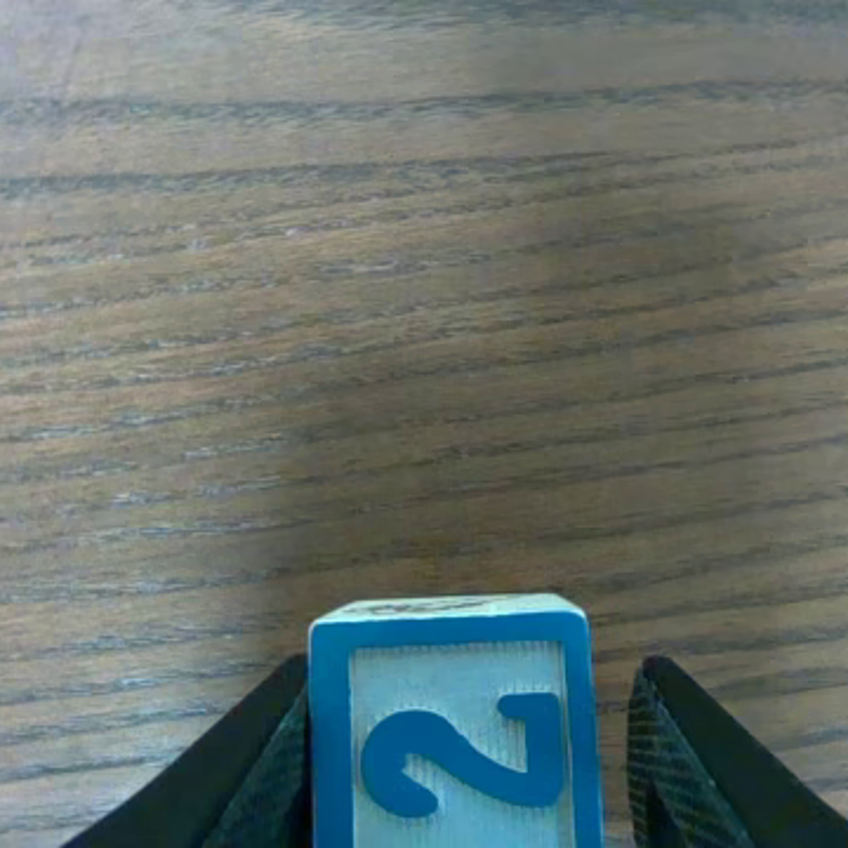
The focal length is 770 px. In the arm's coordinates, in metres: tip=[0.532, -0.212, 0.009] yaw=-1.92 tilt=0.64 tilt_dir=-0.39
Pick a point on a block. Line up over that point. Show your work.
Block: pixel (451, 679)
Spot straight below the gripper: (466, 695)
Gap right in the image ~ -0.003 m
Gap up in the image ~ 0.004 m
Image right, in the arm's axes = (cos(yaw), sin(yaw)) = (cos(-1.92), sin(-1.92)) = (-0.342, -0.940)
Image up, in the arm's axes = (-sin(yaw), cos(yaw)) = (0.940, -0.342)
Move = gap right * image right + gap up * image up = -0.003 * (-0.342, -0.940) + 0.004 * (0.940, -0.342) = (0.005, 0.001) m
Goal = tip + move = (0.532, -0.212) + (0.005, 0.001) = (0.537, -0.211) m
Distance to move = sqrt(0.005**2 + 0.001**2) = 0.005 m
Lined up to begin with (within 0.02 m)? 0.005 < 0.02, so yes
